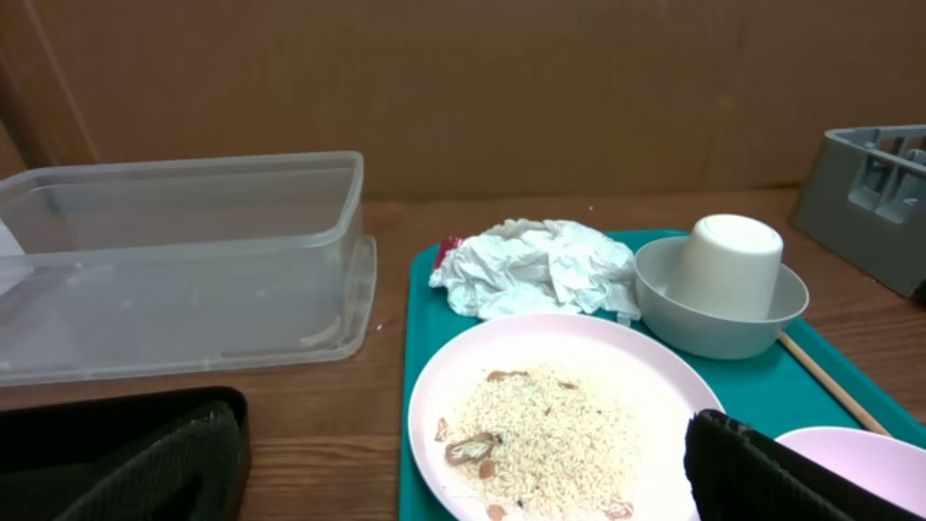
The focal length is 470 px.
If I slice the image with a vertical cut through the gripper, which piece, right or left, would not contain the cup? left
From the point of view of a person staring straight into this camera, is the large plate at (669, 398) toward their right or left? left
